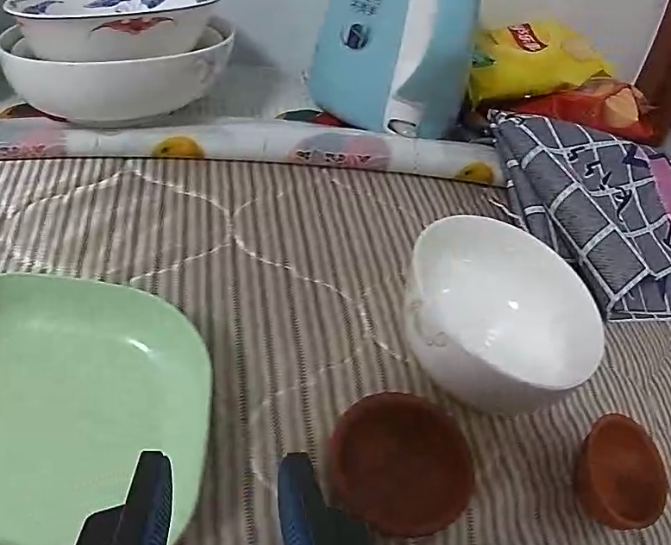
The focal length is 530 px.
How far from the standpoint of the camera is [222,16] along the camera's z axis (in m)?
0.497

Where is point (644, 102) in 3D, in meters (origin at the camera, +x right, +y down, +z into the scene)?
(0.355, -0.196, 0.501)

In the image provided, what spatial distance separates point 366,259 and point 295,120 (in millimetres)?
176

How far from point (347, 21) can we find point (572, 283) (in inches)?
10.84

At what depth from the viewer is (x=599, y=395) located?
0.332 m

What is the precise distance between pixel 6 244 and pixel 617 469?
0.412m

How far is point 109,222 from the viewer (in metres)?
0.324

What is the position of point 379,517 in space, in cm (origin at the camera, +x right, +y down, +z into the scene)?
(2.2, 10.3, 20.9)

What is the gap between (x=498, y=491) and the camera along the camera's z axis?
0.852 feet

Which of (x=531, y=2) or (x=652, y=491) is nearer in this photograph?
(x=652, y=491)

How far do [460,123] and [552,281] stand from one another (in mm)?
255

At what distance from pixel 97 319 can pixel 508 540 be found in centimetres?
24.2

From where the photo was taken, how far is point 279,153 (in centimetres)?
39.5

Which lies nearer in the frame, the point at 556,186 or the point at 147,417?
the point at 147,417

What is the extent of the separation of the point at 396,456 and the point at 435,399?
5.9 cm

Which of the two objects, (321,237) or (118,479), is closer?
(118,479)

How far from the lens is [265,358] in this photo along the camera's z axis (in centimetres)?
28.1

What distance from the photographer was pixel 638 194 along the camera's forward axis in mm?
450

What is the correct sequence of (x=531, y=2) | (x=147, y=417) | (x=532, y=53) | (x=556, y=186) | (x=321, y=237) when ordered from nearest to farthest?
(x=147, y=417) < (x=321, y=237) < (x=556, y=186) < (x=532, y=53) < (x=531, y=2)

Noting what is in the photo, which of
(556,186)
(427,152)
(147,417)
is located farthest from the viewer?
(427,152)

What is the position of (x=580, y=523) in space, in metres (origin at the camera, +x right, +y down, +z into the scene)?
(0.151, 0.138, 0.261)

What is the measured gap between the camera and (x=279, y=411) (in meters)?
0.261

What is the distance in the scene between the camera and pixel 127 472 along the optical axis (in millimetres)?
206
